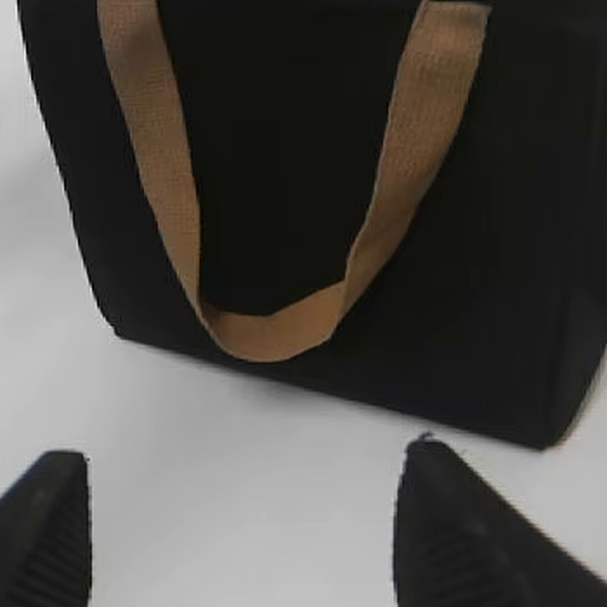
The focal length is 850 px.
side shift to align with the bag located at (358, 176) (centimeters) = right 4.7
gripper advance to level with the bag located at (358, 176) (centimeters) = 21.6
